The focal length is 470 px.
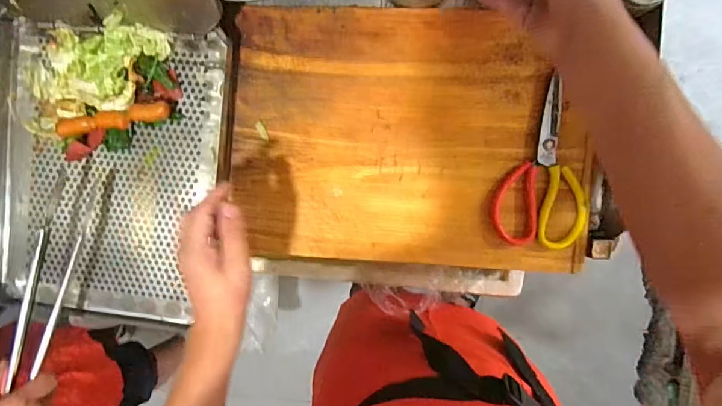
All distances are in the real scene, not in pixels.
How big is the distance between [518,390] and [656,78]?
0.989 feet

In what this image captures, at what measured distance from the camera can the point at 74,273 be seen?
0.610 m

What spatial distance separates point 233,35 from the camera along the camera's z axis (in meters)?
0.622

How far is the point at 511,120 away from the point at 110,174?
0.534 meters

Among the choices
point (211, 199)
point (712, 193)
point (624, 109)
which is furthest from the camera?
point (211, 199)

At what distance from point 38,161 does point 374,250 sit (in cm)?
46.7

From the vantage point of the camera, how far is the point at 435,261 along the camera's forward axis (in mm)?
640

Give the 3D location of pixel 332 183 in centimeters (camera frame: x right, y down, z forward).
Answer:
(-4.0, -2.6, 63.8)

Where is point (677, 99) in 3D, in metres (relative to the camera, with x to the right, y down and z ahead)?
(0.206, -0.068, 0.324)

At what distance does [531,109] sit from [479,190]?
0.120m

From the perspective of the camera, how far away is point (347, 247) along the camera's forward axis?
641 millimetres

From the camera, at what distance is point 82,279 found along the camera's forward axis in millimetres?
615

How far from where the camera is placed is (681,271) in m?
0.330

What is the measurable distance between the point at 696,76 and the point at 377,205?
1.195 meters

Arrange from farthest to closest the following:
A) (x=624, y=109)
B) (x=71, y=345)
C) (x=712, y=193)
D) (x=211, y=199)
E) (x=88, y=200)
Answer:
(x=71, y=345), (x=88, y=200), (x=211, y=199), (x=624, y=109), (x=712, y=193)

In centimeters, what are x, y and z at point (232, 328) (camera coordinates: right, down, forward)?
(-12.3, 12.0, 43.9)

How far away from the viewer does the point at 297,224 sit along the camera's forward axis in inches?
25.22

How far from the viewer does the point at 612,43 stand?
1.132 feet

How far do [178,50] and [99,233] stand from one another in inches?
10.52

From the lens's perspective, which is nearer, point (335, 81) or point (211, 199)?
point (211, 199)

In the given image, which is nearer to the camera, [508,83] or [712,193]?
[712,193]

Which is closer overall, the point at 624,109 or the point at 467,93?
the point at 624,109

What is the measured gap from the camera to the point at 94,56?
1.833ft
